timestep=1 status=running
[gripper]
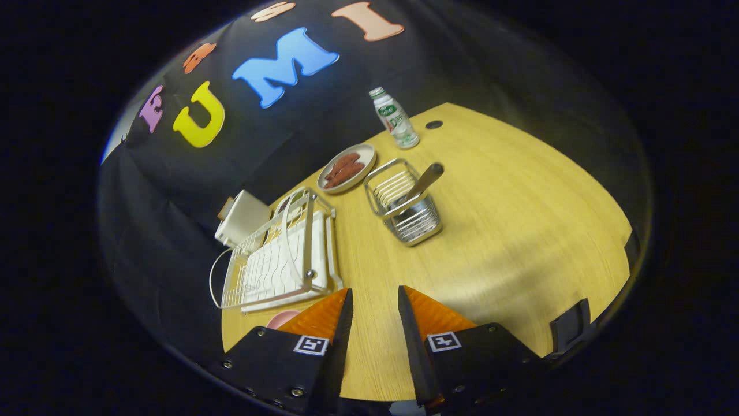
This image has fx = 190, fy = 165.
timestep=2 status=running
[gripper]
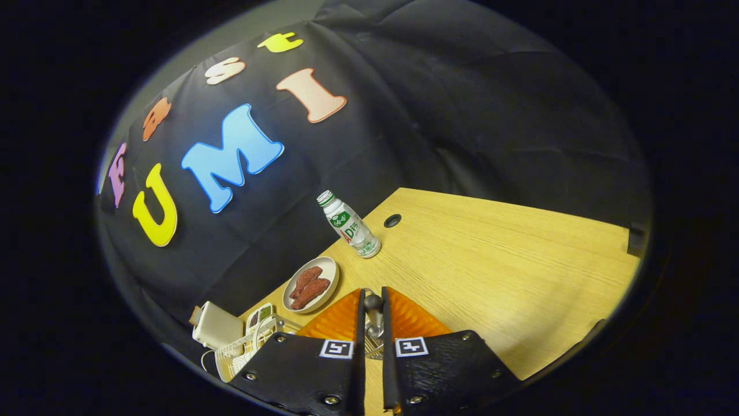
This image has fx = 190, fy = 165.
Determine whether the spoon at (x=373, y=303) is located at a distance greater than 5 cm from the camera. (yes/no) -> yes
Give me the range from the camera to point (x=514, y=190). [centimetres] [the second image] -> 50.5 cm
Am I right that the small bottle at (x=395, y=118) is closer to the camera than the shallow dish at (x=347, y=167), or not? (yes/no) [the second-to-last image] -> yes
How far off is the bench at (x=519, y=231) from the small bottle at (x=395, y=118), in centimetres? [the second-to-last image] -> 35.4 cm
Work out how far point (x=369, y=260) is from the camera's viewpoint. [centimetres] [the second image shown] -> 42.0 cm
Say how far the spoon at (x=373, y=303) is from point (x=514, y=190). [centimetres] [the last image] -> 62.8 cm
